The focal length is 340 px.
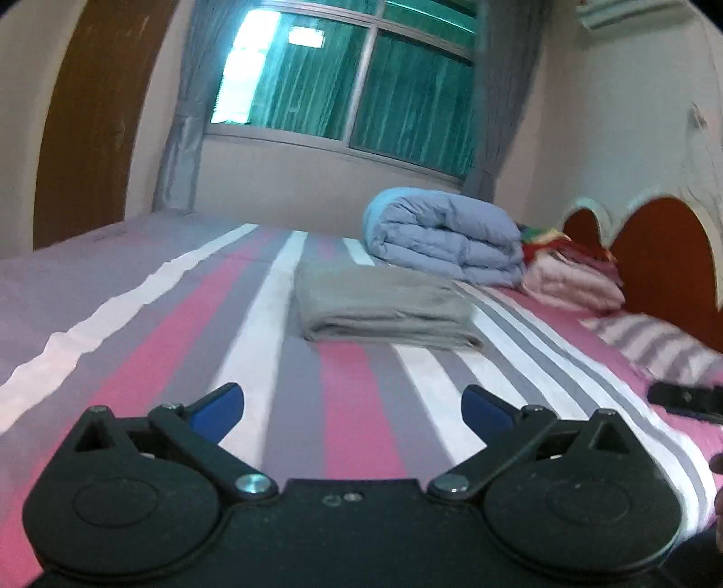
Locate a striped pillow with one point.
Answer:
(655, 344)

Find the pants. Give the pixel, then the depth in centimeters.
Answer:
[384,308], 46.8 centimeters

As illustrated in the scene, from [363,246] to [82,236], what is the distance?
892 mm

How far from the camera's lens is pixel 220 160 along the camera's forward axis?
59.75 inches

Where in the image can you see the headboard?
[664,258]

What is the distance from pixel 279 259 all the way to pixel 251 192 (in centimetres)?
103.6

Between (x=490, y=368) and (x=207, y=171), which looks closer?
(x=490, y=368)

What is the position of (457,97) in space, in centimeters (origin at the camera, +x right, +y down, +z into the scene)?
(60.9, -123.4, 167.4)

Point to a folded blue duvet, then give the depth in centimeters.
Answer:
(445,240), 99.8 centimeters

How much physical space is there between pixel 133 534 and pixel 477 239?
42.79 inches

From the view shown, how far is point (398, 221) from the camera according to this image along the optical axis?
0.98m

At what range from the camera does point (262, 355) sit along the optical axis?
34.1cm

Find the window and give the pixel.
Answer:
(362,86)

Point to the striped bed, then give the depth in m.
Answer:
[348, 421], 0.272 m

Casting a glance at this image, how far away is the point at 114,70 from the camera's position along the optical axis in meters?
1.14

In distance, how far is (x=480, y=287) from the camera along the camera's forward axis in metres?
0.95

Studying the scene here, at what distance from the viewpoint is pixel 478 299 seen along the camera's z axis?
0.79 m

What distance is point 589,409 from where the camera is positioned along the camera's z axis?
0.35 metres

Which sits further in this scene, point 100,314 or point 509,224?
point 509,224

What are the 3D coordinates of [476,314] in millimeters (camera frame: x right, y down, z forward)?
(248, 21, 662)

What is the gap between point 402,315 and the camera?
1.569 ft

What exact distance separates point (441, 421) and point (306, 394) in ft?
0.42

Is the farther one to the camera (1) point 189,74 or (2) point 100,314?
(1) point 189,74
